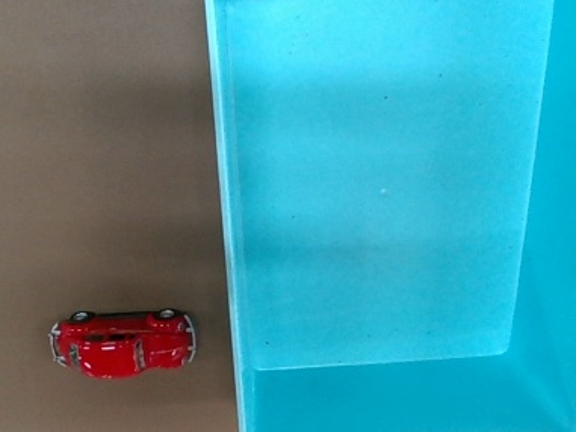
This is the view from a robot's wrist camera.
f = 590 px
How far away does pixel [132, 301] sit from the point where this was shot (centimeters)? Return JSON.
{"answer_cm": 46.1}
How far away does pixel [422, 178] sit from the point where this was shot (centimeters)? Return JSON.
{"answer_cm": 45.2}
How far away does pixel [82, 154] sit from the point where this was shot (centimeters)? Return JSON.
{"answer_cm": 41.9}
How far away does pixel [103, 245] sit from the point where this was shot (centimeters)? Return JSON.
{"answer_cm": 44.3}
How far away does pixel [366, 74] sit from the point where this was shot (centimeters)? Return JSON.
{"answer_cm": 42.3}
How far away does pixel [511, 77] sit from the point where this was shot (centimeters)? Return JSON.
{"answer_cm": 43.4}
